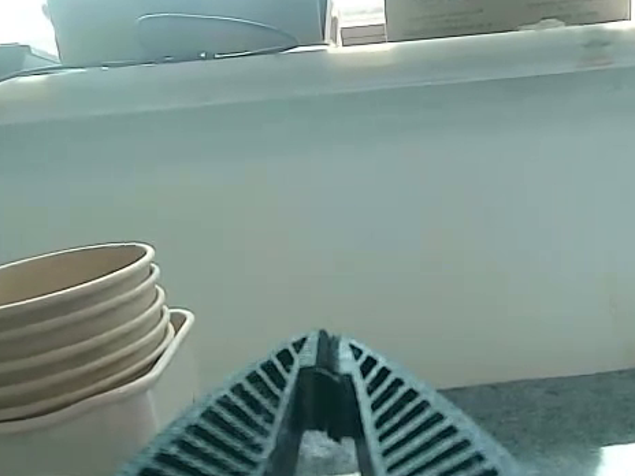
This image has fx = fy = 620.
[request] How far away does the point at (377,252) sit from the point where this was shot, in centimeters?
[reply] 48.3 cm or so.
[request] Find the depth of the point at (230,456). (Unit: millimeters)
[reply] I'd estimate 96 mm.
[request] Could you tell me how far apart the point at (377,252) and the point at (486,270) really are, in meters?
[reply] 0.089 m
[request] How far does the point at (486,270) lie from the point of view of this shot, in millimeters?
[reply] Roughly 482 mm.
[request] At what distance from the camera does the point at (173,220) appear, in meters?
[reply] The depth is 0.486 m.
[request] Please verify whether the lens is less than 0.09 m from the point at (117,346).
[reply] no
